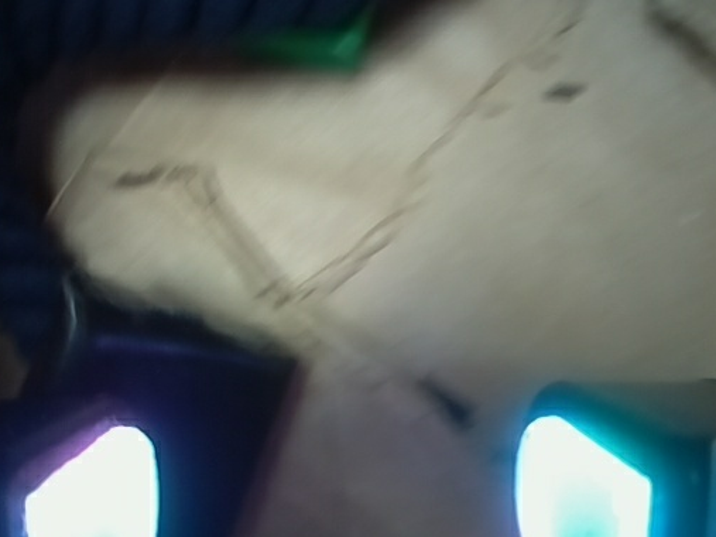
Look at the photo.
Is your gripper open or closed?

It is open.

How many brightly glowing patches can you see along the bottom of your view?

There are two brightly glowing patches.

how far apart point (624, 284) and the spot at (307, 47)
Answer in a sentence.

Going straight from point (624, 284) to the spot at (307, 47) covers 86 mm.

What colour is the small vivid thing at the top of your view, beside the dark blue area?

Green.

